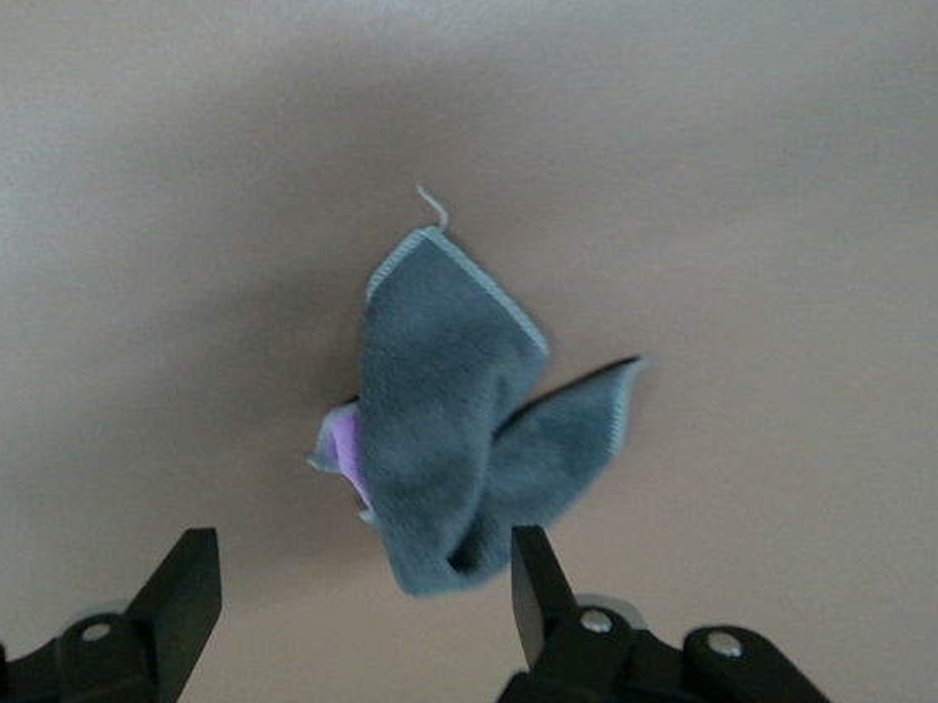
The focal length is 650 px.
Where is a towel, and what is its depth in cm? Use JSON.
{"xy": [450, 462], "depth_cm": 31.3}
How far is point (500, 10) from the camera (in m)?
0.260
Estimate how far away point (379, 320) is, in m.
0.310
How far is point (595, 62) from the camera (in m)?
0.266
